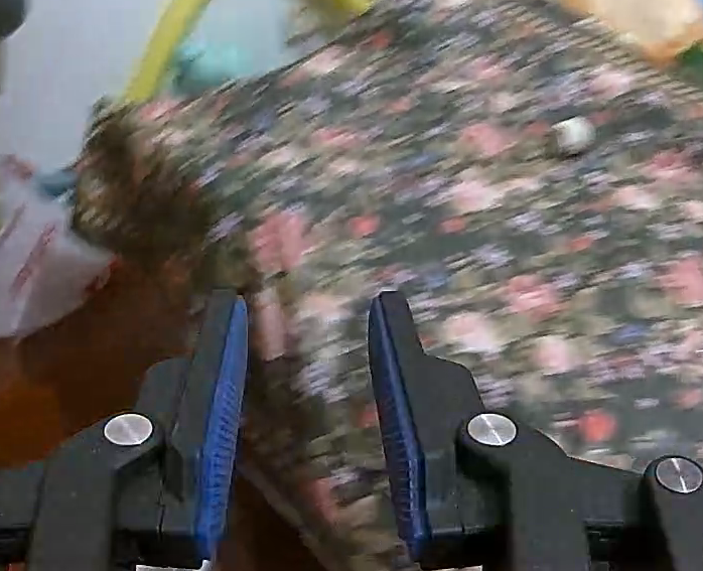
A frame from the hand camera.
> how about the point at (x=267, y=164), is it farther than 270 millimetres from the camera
yes
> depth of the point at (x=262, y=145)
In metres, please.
It's 0.610 metres away.
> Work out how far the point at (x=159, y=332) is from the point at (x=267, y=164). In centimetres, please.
Approximately 57.3 centimetres.
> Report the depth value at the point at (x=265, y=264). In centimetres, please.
The camera is 50.6 centimetres from the point at (x=265, y=264).
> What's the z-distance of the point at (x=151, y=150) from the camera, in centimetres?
I'd say 60.9 centimetres.
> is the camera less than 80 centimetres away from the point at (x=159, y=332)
no
